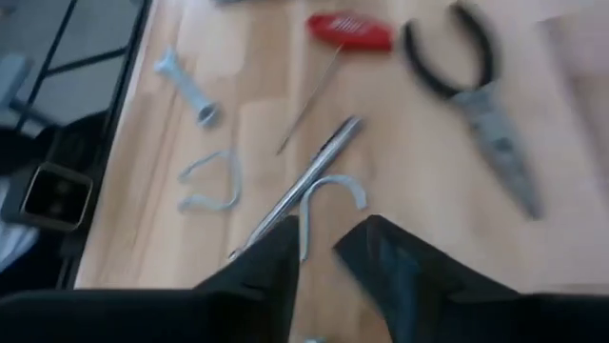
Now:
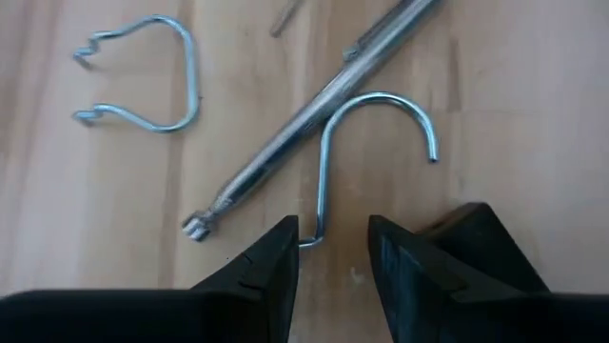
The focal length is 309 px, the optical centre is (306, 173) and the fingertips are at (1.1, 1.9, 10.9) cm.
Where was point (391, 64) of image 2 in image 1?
[337, 159]
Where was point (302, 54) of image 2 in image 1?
[292, 160]
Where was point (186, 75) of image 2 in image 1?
[232, 179]
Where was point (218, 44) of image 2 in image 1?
[249, 161]
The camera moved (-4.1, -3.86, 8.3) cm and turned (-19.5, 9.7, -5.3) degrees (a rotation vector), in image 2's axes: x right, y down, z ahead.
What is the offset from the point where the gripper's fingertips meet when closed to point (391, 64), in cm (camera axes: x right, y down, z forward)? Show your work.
Match in image 1: (337, 159)
Lens distortion: small
With the camera's turn undone = (337, 159) rotated by (19.5, -9.7, 5.3) degrees = (291, 48)
Disparity in x = 291 - 391 = -100 px
Pixels from centre = 291 - 306 = -15 px
Depth = (focal length × move right - pixels from centre × move ahead) / disparity = (309 × (-4.1) - (-15) × 8.3) / (-100) = (-1266.9 - (-124.5)) / (-100) = -1142.4 / (-100) = 11.4 cm
Right of the camera = (x - centre x) × depth / focal length = (391 - 306) × 11.4 / 309 = 3.1 cm
Down from the camera = (y - centre y) × depth / focal length = (64 - 173) × 11.4 / 309 = -4.0 cm
Offset = (right, down, depth) - fingertips = (3.1, -4.0, 11.4) - (1.1, 1.9, 10.9) = (2.0, -5.9, 0.5) cm
Between the fingers? no
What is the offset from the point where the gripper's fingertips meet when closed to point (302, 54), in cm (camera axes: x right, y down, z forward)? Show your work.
Match in image 1: (292, 160)
Lens distortion: small
With the camera's turn undone = (292, 160) rotated by (19.5, -9.7, 5.3) degrees = (242, 43)
Disparity in x = 242 - 302 = -60 px
Pixels from centre = 242 - 306 = -64 px
Depth = (focal length × move right - pixels from centre × move ahead) / disparity = (309 × (-4.1) - (-64) × 8.3) / (-60) = (-1266.9 - (-531.2)) / (-60) = -735.7 / (-60) = 12.3 cm
Right of the camera = (x - centre x) × depth / focal length = (302 - 306) × 12.3 / 309 = -0.2 cm
Down from the camera = (y - centre y) × depth / focal length = (54 - 173) × 12.3 / 309 = -4.7 cm
Offset = (right, down, depth) - fingertips = (-0.2, -4.7, 12.3) - (1.1, 1.9, 10.9) = (-1.3, -6.6, 1.4) cm
Between the fingers? no
